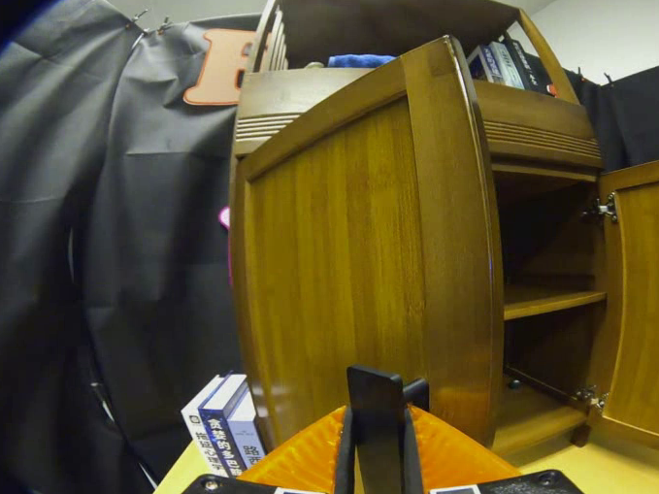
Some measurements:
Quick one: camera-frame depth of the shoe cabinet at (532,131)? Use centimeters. The shoe cabinet at (532,131) sits about 33.7 cm away.
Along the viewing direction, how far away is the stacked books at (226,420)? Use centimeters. The camera is 31.6 cm from the stacked books at (226,420).
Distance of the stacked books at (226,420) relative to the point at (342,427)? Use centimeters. I'd say 29.0 cm.
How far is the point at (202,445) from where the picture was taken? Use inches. Approximately 12.8 in.
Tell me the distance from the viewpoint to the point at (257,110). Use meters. Somewhere near 0.332 m.
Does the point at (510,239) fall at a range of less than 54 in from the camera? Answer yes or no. yes
